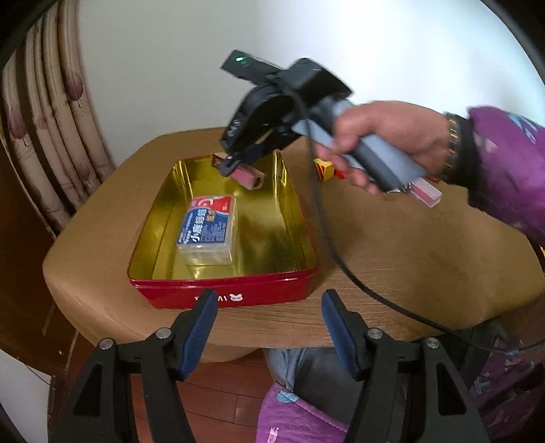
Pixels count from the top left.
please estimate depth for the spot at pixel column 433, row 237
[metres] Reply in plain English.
Seen from the camera, the spot at pixel column 433, row 237 lies at a depth of 0.250 metres.
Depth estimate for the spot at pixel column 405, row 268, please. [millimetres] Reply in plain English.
Along the camera's viewing axis, the spot at pixel column 405, row 268 is 219 millimetres out.
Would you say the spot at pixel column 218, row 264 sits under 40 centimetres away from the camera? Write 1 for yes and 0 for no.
1
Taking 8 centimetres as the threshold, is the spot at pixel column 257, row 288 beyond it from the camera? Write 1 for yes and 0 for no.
1
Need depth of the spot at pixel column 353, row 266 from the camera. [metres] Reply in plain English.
The z-distance from the camera to the spot at pixel column 353, row 266 is 0.225 metres.
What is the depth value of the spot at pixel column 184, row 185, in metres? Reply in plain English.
The camera is separated from the spot at pixel column 184, row 185 by 0.318 metres.
